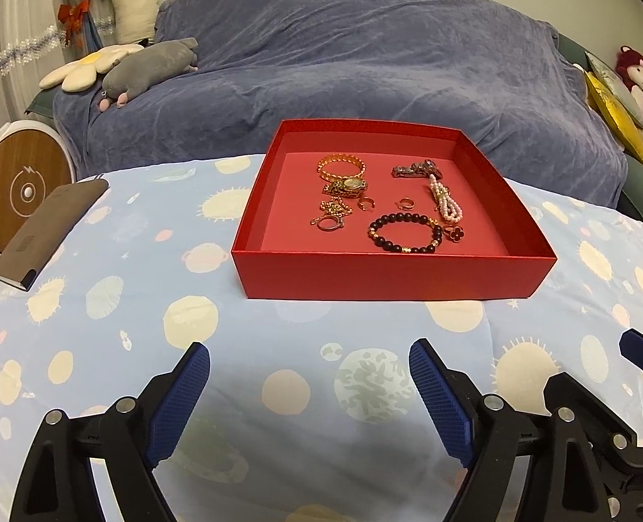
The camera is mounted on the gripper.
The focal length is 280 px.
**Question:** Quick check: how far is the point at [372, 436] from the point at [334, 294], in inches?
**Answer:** 3.9 inches.

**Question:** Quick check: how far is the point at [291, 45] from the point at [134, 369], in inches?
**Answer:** 45.7 inches.

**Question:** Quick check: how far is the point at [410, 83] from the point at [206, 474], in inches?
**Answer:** 35.5 inches.

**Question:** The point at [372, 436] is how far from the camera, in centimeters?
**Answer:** 14.0 centimeters.

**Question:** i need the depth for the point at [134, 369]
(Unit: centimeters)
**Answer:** 16.2 centimeters.

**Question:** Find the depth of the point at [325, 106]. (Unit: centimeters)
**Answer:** 67.7 centimeters.

